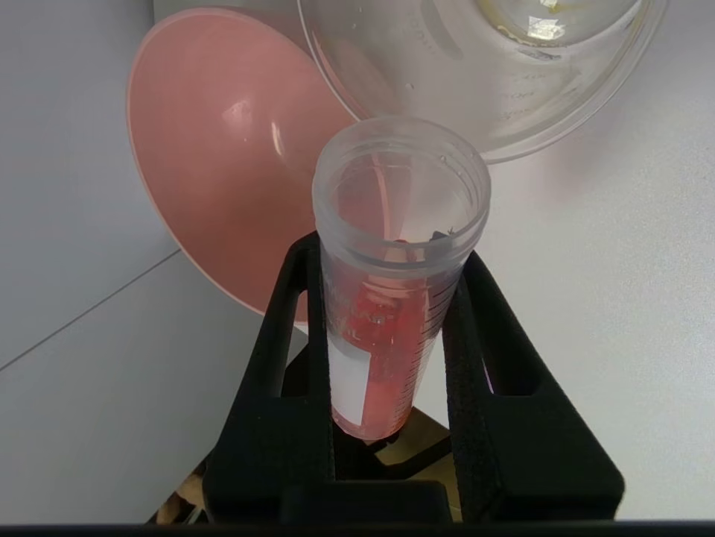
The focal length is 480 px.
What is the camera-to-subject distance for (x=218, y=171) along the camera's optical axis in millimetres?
277

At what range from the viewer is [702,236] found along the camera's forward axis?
203mm

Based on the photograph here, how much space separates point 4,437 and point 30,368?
5.9 centimetres

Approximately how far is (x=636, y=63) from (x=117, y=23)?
26.8cm

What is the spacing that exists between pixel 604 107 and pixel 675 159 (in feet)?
0.11

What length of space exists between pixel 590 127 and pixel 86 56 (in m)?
0.27

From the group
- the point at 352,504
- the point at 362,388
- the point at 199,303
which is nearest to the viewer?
the point at 352,504

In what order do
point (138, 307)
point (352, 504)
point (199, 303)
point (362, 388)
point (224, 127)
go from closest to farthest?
point (352, 504) → point (362, 388) → point (224, 127) → point (138, 307) → point (199, 303)

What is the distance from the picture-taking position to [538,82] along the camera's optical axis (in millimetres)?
205

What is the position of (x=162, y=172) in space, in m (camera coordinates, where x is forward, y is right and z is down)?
(0.258, -0.107, -0.052)

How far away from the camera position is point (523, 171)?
0.23 metres

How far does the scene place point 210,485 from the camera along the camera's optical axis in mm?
65

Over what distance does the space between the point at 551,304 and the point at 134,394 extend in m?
0.41

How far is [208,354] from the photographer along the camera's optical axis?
1.898 ft

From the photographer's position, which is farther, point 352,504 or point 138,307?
point 138,307

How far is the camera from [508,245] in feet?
0.83

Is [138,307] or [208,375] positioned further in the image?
[208,375]

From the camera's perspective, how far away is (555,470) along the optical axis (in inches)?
2.63

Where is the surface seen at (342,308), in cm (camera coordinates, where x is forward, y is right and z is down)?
(11.0, -0.4, 0.9)

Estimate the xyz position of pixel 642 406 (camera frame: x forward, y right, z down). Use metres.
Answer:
(0.264, 0.154, 0.074)

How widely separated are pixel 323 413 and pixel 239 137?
0.23 meters

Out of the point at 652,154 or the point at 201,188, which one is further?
the point at 201,188

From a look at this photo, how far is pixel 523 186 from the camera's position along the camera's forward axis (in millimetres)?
232
